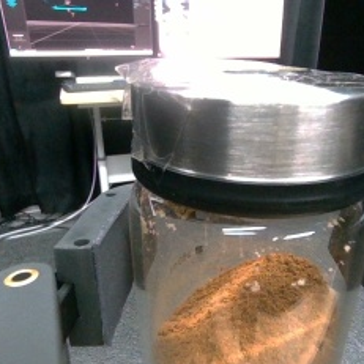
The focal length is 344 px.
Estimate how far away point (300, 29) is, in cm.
173.9
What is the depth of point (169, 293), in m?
0.08
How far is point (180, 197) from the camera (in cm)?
6.5
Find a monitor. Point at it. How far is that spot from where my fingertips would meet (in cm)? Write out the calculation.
Where the fingertips would meet: at (237, 212), depth: about 11.4 cm
Monitor: at (142, 27), depth: about 197.4 cm
Forward = object depth - fingertip depth = 197.4 - 11.4 = 186.0 cm
Right of the fingertips: about -38.9 cm
Down from the fingertips: about -94.7 cm
Total distance = sqrt(forward^2 + right^2 + down^2) = sqrt(186.0^2 + (-38.9)^2 + (-94.7)^2) = 212.3 cm
